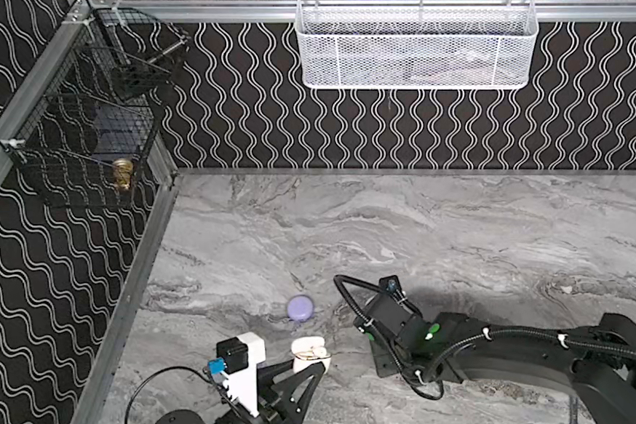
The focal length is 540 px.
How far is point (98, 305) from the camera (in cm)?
100.8
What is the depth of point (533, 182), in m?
1.216
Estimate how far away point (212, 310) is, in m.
1.008
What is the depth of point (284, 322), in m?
0.993
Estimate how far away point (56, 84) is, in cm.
80.8
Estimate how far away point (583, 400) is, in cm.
50.0
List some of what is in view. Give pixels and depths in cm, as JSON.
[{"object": "purple earbud charging case", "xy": [300, 308], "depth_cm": 100.4}, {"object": "black wire basket", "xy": [88, 133], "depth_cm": 95.6}, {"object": "white wire mesh basket", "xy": [354, 43], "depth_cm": 103.9}]
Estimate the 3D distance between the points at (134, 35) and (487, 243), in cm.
78.0
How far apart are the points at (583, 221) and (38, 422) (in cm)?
104.5
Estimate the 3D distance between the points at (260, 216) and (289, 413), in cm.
57.2
